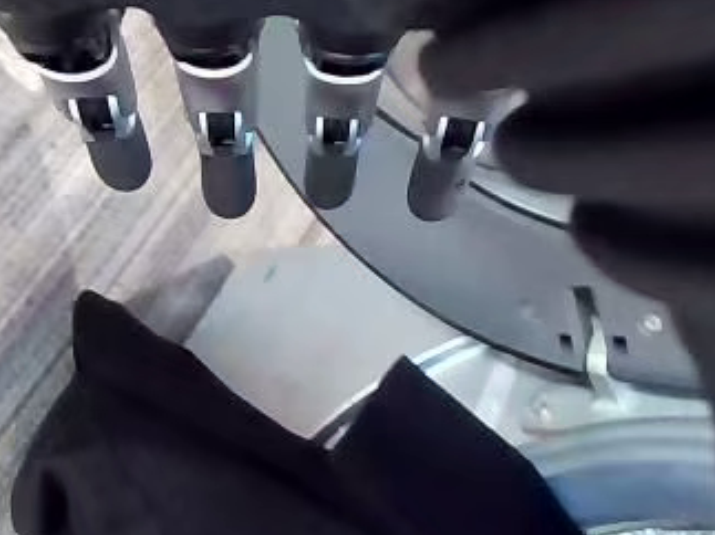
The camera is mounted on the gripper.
### Which of pixel <1, 315> and pixel <492, 197> is at the greater distance from the camera? Return JSON.
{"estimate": "pixel <1, 315>"}

### How far back is pixel <47, 387> relative to pixel <547, 533>, as seen by the camera in metres? Return JSON.
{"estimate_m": 0.174}

### What's the distance from my viewpoint to pixel <532, 21> in metres? Return JSON.
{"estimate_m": 0.067}

